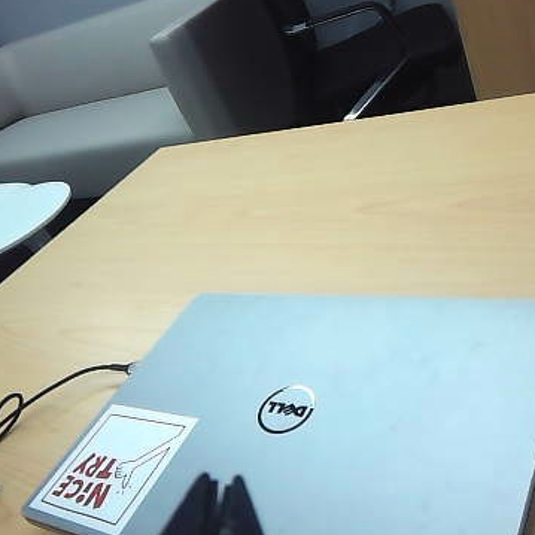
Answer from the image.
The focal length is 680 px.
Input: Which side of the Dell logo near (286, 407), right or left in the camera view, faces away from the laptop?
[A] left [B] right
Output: A
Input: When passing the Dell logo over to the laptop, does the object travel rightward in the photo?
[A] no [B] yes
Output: B
